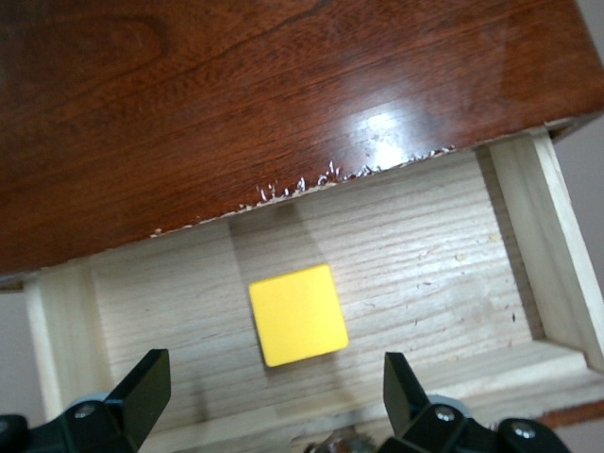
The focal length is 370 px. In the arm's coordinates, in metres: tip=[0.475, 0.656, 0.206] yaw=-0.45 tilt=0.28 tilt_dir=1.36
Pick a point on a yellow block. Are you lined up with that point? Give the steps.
Yellow block: at (296, 309)
Spot straight below the gripper: (290, 344)
Gap right in the picture: about 0.004 m
Gap up in the picture: about 0.021 m
Picture right, in the arm's axes = (cos(yaw), sin(yaw)) = (cos(-0.45), sin(-0.45)) = (0.900, -0.435)
Picture up, in the arm's axes = (-sin(yaw), cos(yaw)) = (0.435, 0.900)
Move = gap right * picture right + gap up * picture up = 0.004 * (0.900, -0.435) + 0.021 * (0.435, 0.900) = (0.013, 0.017) m
New position = tip + move = (0.475, 0.656) + (0.013, 0.017) = (0.488, 0.673) m
Length of the move = sqrt(0.013^2 + 0.017^2) = 0.021 m
Lined up (within 0.02 m)? 0.021 >= 0.02, so no
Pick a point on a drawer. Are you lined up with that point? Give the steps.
Drawer: at (456, 254)
Spot straight below the gripper: (290, 344)
Gap right in the picture: about 0.112 m
Gap up in the picture: about 0.053 m
Picture right, in the arm's axes = (cos(yaw), sin(yaw)) = (cos(-0.45), sin(-0.45)) = (0.900, -0.435)
Picture up, in the arm's axes = (-sin(yaw), cos(yaw)) = (0.435, 0.900)
Move = gap right * picture right + gap up * picture up = 0.112 * (0.900, -0.435) + 0.053 * (0.435, 0.900) = (0.124, -0.001) m
New position = tip + move = (0.475, 0.656) + (0.124, -0.001) = (0.599, 0.655) m
Length of the move = sqrt(0.124^2 + (-0.001)^2) = 0.124 m
Lined up (within 0.02 m)? 0.124 >= 0.02, so no
